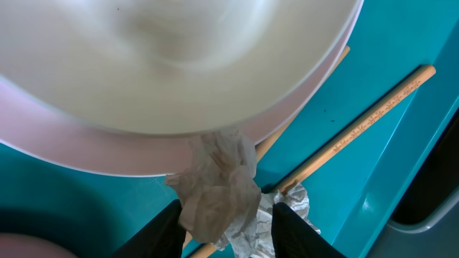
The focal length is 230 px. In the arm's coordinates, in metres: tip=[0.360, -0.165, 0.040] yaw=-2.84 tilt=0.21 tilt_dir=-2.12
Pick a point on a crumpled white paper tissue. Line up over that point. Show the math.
Crumpled white paper tissue: at (215, 193)
Spot straight below the gripper: (227, 211)
Gap right in the image ≈ -0.006 m
Gap up in the image ≈ 0.015 m
Image right, in the arm's axes = (cos(yaw), sin(yaw)) = (cos(-2.84), sin(-2.84)) = (-0.955, -0.297)
Image up, in the arm's axes = (-sin(yaw), cos(yaw)) = (0.297, -0.955)
Move = gap right × image right + gap up × image up = -0.006 × (-0.955, -0.297) + 0.015 × (0.297, -0.955) = (0.010, -0.013) m
New position = tip + move = (0.360, -0.165) + (0.010, -0.013) = (0.370, -0.178) m
Distance to move = √(0.010² + (-0.013)²) = 0.016 m
Lined up before the move (within 0.02 m)? 0.016 < 0.02, so yes
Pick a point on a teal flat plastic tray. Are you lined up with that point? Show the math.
Teal flat plastic tray: at (409, 36)
Spot straight below the gripper: (227, 211)
Gap right in the image ≈ 0.107 m
Gap up in the image ≈ 0.072 m
Image right, in the arm's axes = (cos(yaw), sin(yaw)) = (cos(-2.84), sin(-2.84)) = (-0.955, -0.297)
Image up, in the arm's axes = (-sin(yaw), cos(yaw)) = (0.297, -0.955)
Move = gap right × image right + gap up × image up = 0.107 × (-0.955, -0.297) + 0.072 × (0.297, -0.955) = (-0.081, -0.101) m
New position = tip + move = (0.360, -0.165) + (-0.081, -0.101) = (0.279, -0.266) m
Distance to move = √((-0.081)² + (-0.101)²) = 0.129 m
Lined up (within 0.02 m)? 0.129 ≥ 0.02, so no
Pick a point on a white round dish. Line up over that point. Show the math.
White round dish: at (179, 72)
Spot straight below the gripper: (227, 211)
Gap right in the image ≈ -0.018 m
Gap up in the image ≈ 0.053 m
Image right, in the arm's axes = (cos(yaw), sin(yaw)) = (cos(-2.84), sin(-2.84)) = (-0.955, -0.297)
Image up, in the arm's axes = (-sin(yaw), cos(yaw)) = (0.297, -0.955)
Move = gap right × image right + gap up × image up = -0.018 × (-0.955, -0.297) + 0.053 × (0.297, -0.955) = (0.033, -0.045) m
New position = tip + move = (0.360, -0.165) + (0.033, -0.045) = (0.393, -0.210) m
Distance to move = √(0.033² + (-0.045)²) = 0.056 m
Lined up before the move (within 0.02 m)? 0.056 ≥ 0.02, so no
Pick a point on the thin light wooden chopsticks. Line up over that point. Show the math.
Thin light wooden chopsticks: at (373, 115)
Spot straight below the gripper: (227, 211)
Gap right in the image ≈ 0.092 m
Gap up in the image ≈ 0.029 m
Image right, in the arm's axes = (cos(yaw), sin(yaw)) = (cos(-2.84), sin(-2.84)) = (-0.955, -0.297)
Image up, in the arm's axes = (-sin(yaw), cos(yaw)) = (0.297, -0.955)
Move = gap right × image right + gap up × image up = 0.092 × (-0.955, -0.297) + 0.029 × (0.297, -0.955) = (-0.079, -0.055) m
New position = tip + move = (0.360, -0.165) + (-0.079, -0.055) = (0.281, -0.220) m
Distance to move = √((-0.079)² + (-0.055)²) = 0.096 m
Lined up before the move (within 0.02 m)? 0.096 ≥ 0.02, so no
